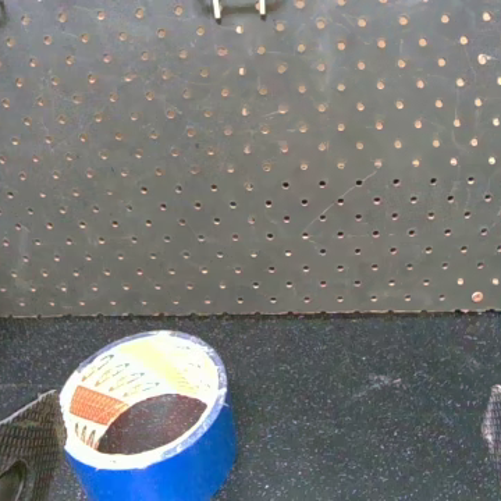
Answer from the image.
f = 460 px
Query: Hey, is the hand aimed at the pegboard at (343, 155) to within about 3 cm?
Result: no
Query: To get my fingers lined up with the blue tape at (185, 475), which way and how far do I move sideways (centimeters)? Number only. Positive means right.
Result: -4.4
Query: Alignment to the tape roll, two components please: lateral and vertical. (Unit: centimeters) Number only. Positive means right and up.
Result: -8.7, -15.1
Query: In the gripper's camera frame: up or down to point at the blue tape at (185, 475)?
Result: down
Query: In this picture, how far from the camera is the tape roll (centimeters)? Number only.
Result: 29.6
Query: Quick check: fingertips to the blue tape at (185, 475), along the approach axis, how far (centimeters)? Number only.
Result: 6.6
